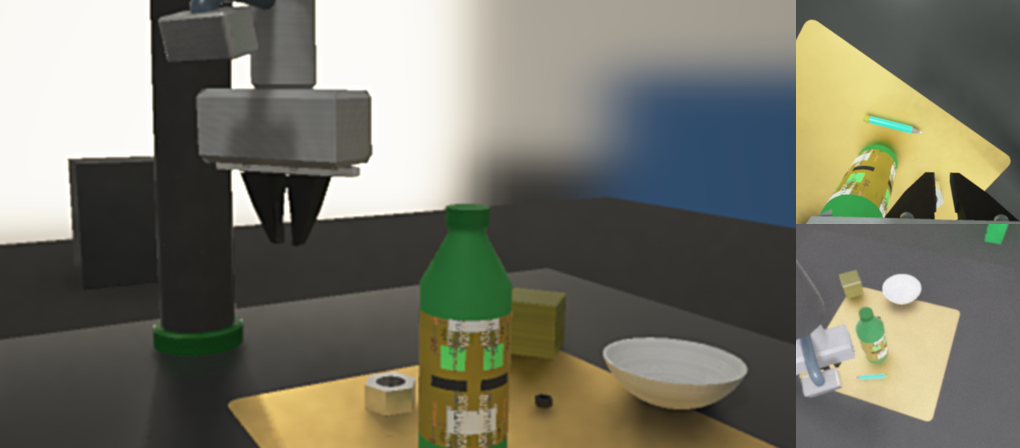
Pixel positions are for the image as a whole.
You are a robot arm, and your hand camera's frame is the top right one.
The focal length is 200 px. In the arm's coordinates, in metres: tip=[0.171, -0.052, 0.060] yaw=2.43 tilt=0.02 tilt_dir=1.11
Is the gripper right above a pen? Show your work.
Pen: at (890, 125)
Where the gripper would land: (933, 106)
Gap right in the image ≈ -0.060 m
Gap up in the image ≈ -0.024 m
Image right, in the arm's axes = (cos(yaw), sin(yaw)) = (cos(2.43), sin(2.43)) = (-0.757, 0.653)
Image up, in the arm's axes = (-sin(yaw), cos(yaw)) = (-0.653, -0.757)
Move = gap right × image right + gap up × image up = -0.060 × (-0.757, 0.653) + (-0.024) × (-0.653, -0.757) = (0.061, -0.021) m
Target = tip + move = (0.171, -0.052) + (0.061, -0.021) = (0.232, -0.073) m
Distance to move = √(0.061² + (-0.021)²) = 0.065 m
Lined up (within 0.02 m)? 0.065 ≥ 0.02, so no
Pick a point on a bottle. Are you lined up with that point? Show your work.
Bottle: at (865, 184)
Where the gripper would land: (933, 106)
Gap right in the image ≈ -0.075 m
Gap up in the image ≈ -0.062 m
Image right, in the arm's axes = (cos(yaw), sin(yaw)) = (cos(2.43), sin(2.43)) = (-0.757, 0.653)
Image up, in the arm's axes = (-sin(yaw), cos(yaw)) = (-0.653, -0.757)
Move = gap right × image right + gap up × image up = -0.075 × (-0.757, 0.653) + (-0.062) × (-0.653, -0.757) = (0.097, -0.002) m
Target = tip + move = (0.171, -0.052) + (0.097, -0.002) = (0.268, -0.054) m
Distance to move = √(0.097² + (-0.002)²) = 0.097 m
Lined up (within 0.02 m)? 0.097 ≥ 0.02, so no
